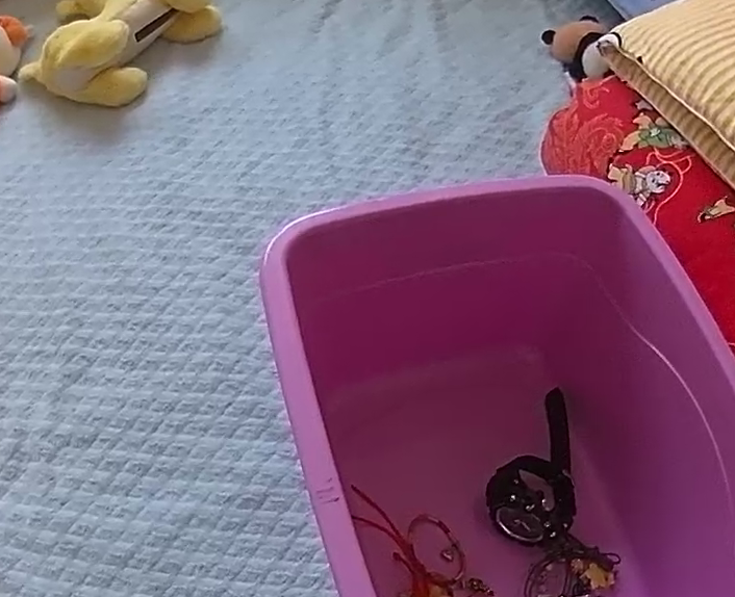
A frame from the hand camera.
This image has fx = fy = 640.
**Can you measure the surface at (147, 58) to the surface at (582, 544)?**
about 776 mm

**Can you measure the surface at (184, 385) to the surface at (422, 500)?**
about 219 mm

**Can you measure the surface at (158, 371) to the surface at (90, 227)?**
about 201 mm

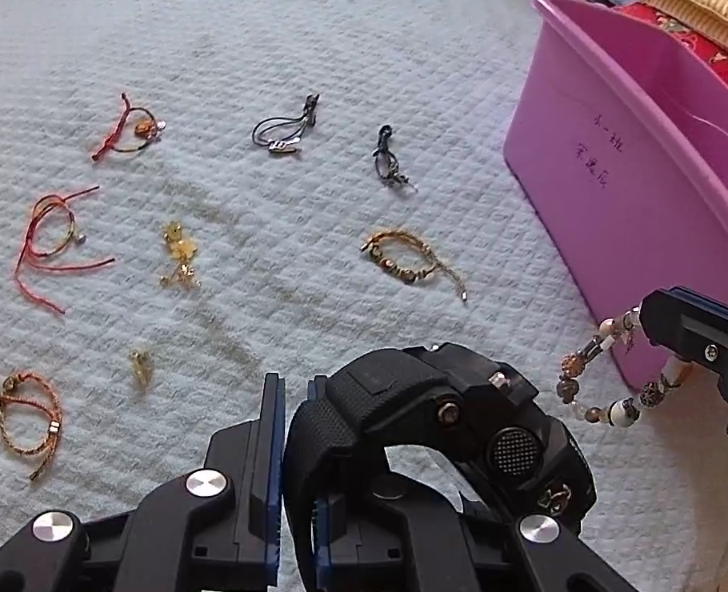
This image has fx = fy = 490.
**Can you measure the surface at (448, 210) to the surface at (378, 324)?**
about 147 mm

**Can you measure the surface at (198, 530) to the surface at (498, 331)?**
about 338 mm

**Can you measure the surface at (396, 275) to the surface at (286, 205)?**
about 109 mm

